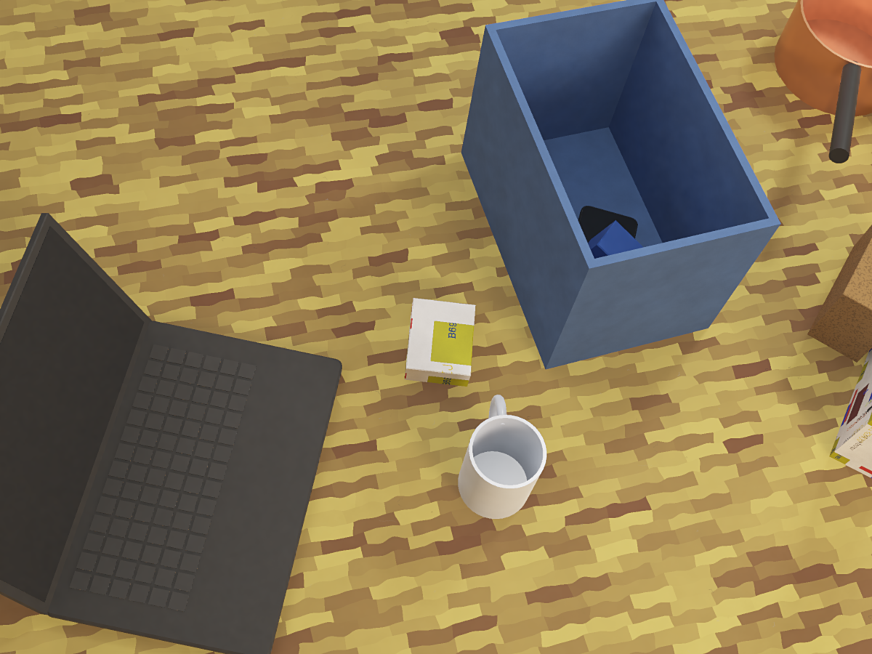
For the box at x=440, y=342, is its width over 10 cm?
No
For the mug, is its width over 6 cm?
Yes
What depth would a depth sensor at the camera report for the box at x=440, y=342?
I'd say 116.0 cm.
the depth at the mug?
About 113.1 cm from the camera.
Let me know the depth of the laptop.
Roughly 108.7 cm from the viewpoint.
